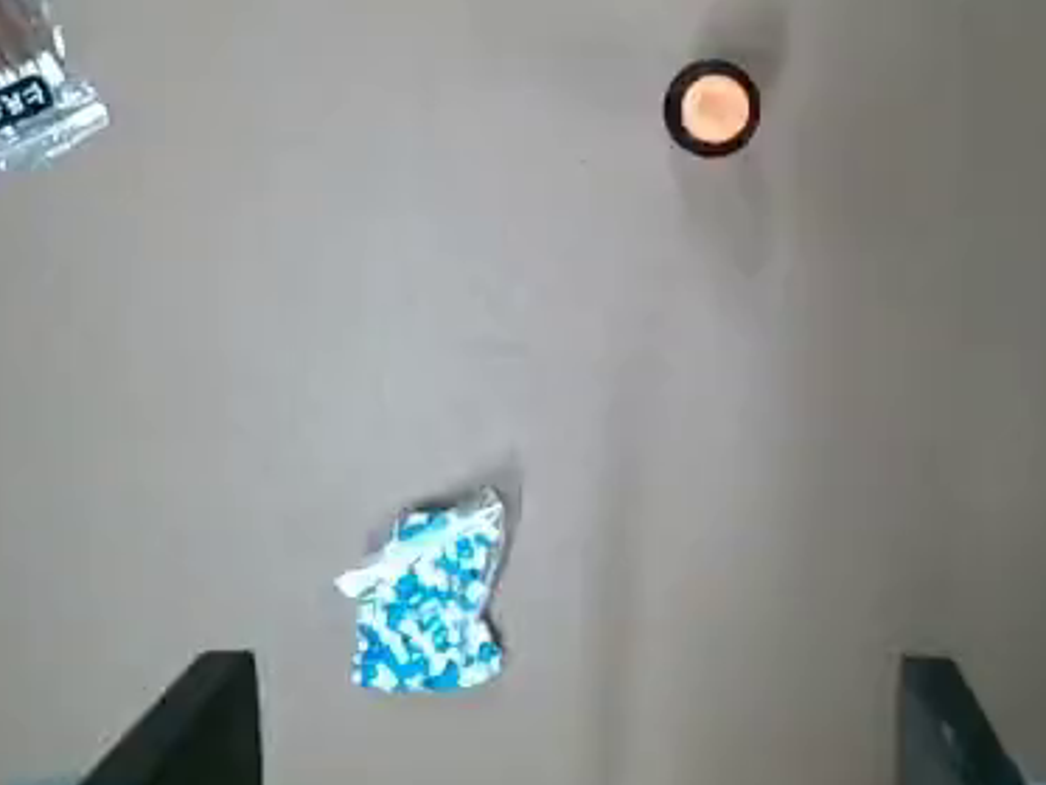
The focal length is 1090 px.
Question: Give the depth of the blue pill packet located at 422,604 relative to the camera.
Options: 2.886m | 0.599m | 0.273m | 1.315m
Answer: 0.599m

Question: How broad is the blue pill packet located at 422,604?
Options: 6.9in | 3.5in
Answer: 3.5in

